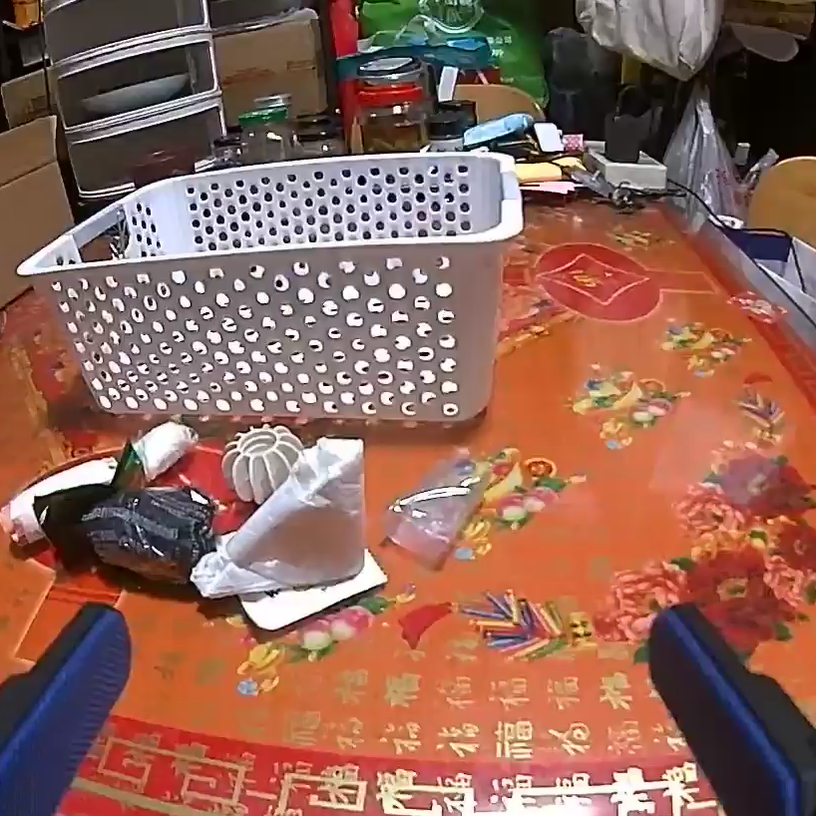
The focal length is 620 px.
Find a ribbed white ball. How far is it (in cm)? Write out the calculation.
Pixel: (262, 465)
Opposite edges: (230, 488), (289, 429)
Apparent span = √((289 − 230)² + (488 − 429)²) = 83 px
Physical span ≈ 4.3 cm
Depth = focal length × physical span / apparent span = 620 × 4.3 / 83 = 32.1 cm
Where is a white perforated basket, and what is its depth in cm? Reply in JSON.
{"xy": [277, 303], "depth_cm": 30.4}
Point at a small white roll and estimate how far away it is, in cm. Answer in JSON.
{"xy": [168, 448], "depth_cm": 33.5}
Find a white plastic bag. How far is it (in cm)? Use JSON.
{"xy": [302, 528], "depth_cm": 23.8}
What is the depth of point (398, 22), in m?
1.052
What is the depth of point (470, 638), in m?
0.248
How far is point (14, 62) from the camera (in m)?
1.019
